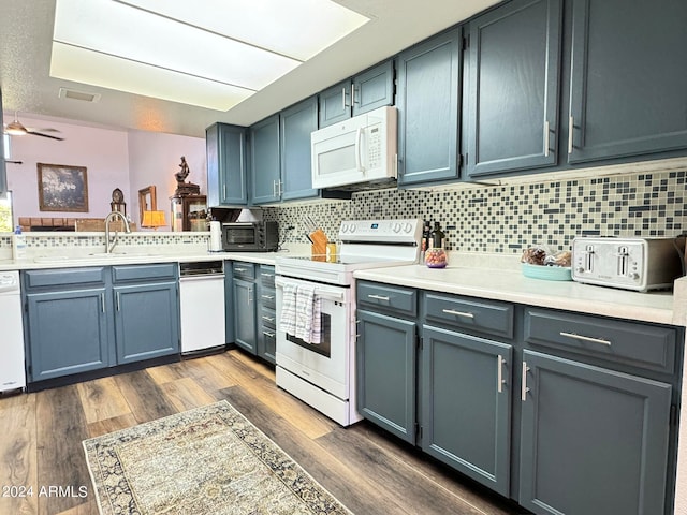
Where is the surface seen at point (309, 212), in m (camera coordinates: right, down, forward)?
(-0.31, -0.41, 3.60)

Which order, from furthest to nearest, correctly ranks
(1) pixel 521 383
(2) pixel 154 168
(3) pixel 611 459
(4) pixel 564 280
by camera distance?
(2) pixel 154 168 > (4) pixel 564 280 > (1) pixel 521 383 > (3) pixel 611 459

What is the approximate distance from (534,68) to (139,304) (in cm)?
301

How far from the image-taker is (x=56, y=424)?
7.28ft

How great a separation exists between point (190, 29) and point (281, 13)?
0.54 meters

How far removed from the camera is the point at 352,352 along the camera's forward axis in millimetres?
2139

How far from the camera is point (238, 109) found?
329 cm

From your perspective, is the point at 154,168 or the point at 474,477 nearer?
the point at 474,477

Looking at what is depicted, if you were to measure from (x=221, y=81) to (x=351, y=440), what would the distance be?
251 centimetres

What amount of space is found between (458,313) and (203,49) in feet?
7.09

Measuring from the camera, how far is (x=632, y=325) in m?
1.13

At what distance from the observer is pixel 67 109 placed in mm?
3162

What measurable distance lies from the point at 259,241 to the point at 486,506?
2.84m

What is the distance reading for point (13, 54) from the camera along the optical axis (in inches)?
86.0

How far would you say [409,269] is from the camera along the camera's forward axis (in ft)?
7.03

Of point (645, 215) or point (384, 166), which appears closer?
point (645, 215)

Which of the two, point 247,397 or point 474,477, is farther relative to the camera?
point 247,397

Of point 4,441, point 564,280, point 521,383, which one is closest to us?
point 521,383

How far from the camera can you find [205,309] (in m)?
3.38

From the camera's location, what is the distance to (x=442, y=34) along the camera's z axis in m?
1.99

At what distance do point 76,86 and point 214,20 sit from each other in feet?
4.24

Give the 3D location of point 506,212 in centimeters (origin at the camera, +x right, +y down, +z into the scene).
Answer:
(87, -24, 211)

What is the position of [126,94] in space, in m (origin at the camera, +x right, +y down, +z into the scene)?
(-1.58, -1.18, 2.84)
